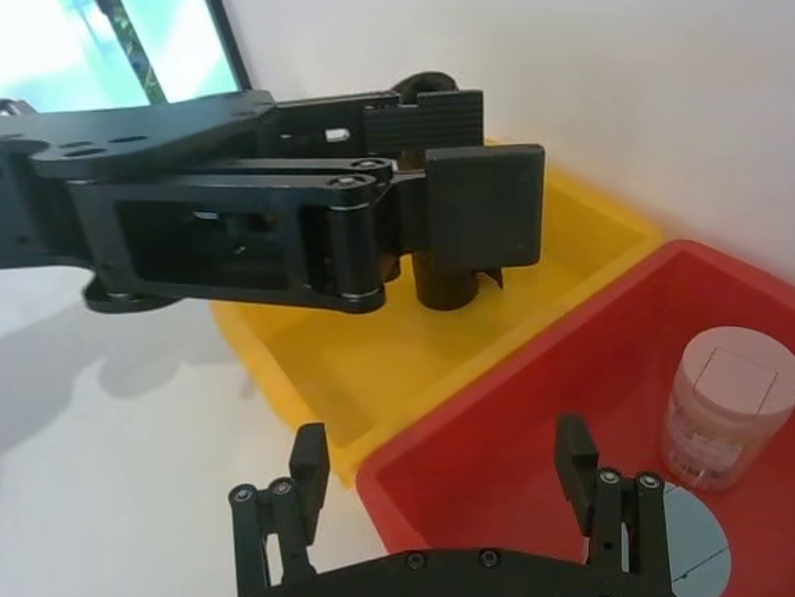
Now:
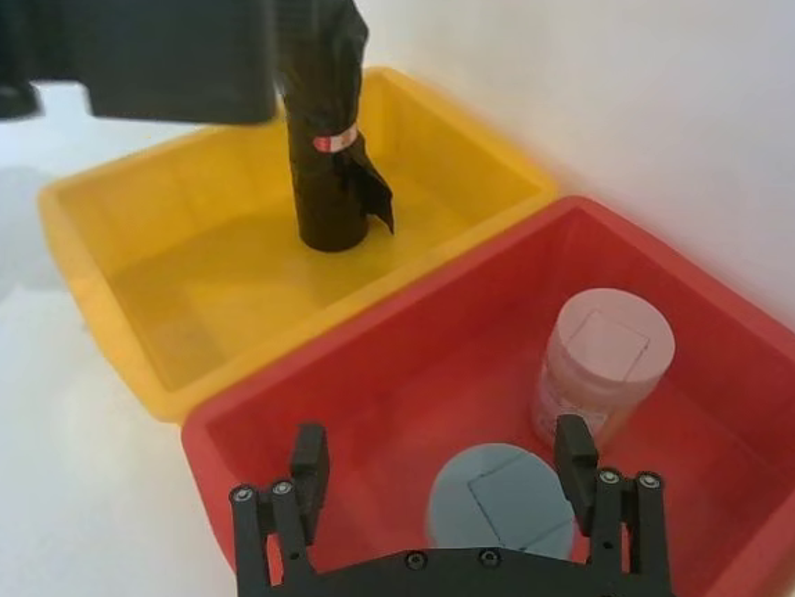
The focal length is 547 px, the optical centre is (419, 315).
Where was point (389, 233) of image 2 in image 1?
[499, 288]
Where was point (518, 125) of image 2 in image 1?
[614, 178]
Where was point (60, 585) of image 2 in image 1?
out of view
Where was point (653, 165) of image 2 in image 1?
[756, 204]
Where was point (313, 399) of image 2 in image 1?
[458, 447]
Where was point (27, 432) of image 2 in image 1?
[209, 489]
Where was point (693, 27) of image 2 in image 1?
[783, 78]
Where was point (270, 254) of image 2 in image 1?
[394, 317]
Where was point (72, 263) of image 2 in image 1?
[243, 342]
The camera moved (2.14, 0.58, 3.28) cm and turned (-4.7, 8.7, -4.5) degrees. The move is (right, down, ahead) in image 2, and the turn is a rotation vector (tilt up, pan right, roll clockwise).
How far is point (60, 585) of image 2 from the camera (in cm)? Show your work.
Same point in image 1: out of view, so can't triangulate
Depth: about 24.8 cm
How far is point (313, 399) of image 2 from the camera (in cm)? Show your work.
Same point in image 1: (458, 447)
Lens distortion: small
Corrected for the turn = (458, 447) rotated by (4.7, -8.7, 4.5) degrees = (366, 400)
Parallax in x = 366 - 313 = 53 px
Pixels from centre = 366 - 419 = -53 px
Depth = (focal length * move right - pixels from centre * move ahead) / parallax = (547 * 2.14 - (-53) * 3.28) / 53 = (1170.58 - (-173.84)) / 53 = 1344.42 / 53 = 25.4 cm
